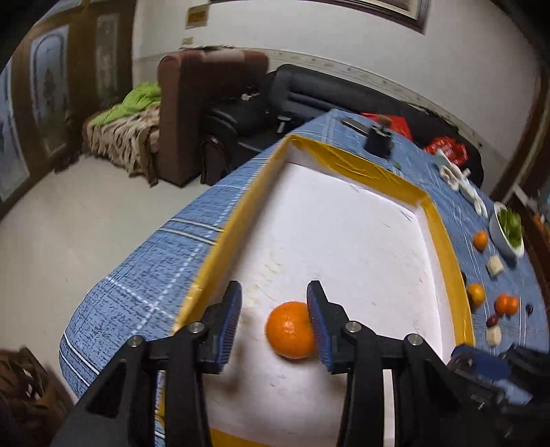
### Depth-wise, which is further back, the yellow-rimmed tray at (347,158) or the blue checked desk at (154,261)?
The yellow-rimmed tray.

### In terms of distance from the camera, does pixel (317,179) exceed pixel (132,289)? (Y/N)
Y.

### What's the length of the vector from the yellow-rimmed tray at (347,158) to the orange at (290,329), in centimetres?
About 23.9 centimetres.

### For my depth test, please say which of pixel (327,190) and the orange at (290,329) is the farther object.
Pixel (327,190).

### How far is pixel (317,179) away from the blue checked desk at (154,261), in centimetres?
About 21.7 centimetres.

